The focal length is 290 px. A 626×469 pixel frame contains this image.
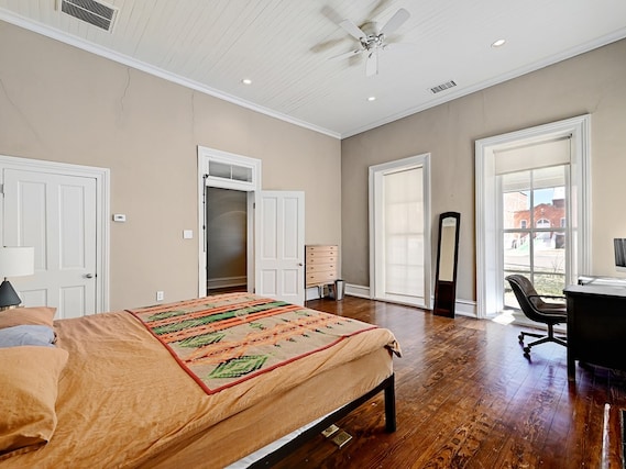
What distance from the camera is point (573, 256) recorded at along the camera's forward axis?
3.91 m

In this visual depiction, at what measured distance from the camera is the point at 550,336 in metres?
3.16

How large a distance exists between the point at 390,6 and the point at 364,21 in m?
0.29

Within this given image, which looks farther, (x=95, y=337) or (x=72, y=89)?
(x=72, y=89)

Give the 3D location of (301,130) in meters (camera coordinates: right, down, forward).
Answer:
(-0.22, -2.07, 5.77)

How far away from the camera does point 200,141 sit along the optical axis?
14.3 feet

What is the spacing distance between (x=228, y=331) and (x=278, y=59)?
342 cm

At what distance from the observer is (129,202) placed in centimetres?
368

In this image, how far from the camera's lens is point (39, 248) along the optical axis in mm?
3102

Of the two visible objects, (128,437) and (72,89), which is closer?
(128,437)

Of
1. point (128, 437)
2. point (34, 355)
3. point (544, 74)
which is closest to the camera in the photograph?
point (128, 437)

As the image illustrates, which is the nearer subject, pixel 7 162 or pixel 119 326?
pixel 119 326

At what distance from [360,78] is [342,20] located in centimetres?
120

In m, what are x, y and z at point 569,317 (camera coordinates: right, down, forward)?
(2.27, 0.74, 2.63)

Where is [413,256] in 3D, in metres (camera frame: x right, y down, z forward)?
(1.86, 0.41, 5.48)

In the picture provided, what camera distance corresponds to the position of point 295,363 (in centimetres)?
144

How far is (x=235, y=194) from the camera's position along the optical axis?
749 centimetres

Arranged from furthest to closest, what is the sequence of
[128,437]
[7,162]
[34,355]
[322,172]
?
1. [322,172]
2. [7,162]
3. [34,355]
4. [128,437]

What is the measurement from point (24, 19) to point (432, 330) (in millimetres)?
5874

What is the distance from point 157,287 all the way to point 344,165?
437 cm

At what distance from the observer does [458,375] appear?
2.66m

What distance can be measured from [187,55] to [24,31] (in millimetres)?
1589

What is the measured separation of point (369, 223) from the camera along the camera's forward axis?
5.95 meters
